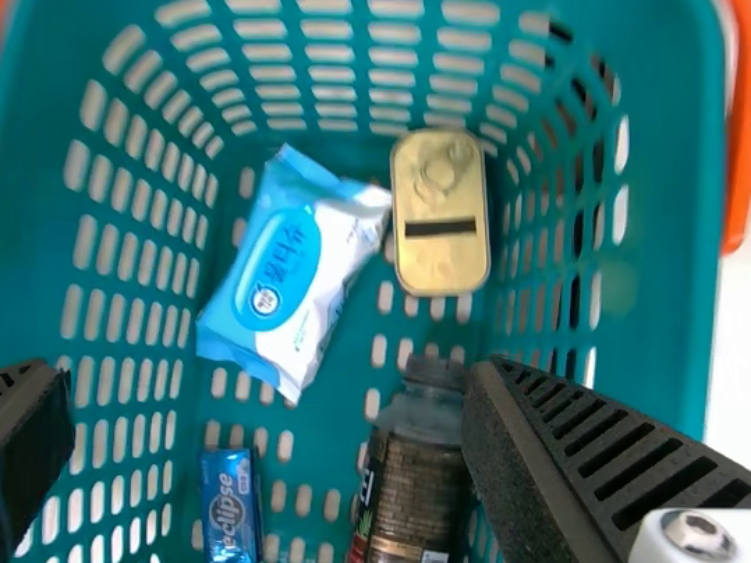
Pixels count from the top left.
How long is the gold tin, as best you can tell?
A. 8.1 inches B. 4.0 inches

B.

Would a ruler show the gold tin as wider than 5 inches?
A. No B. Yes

A.

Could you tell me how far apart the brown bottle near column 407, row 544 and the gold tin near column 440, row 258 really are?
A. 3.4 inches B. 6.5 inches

B.

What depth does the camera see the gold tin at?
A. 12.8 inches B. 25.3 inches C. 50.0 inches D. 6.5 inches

A.

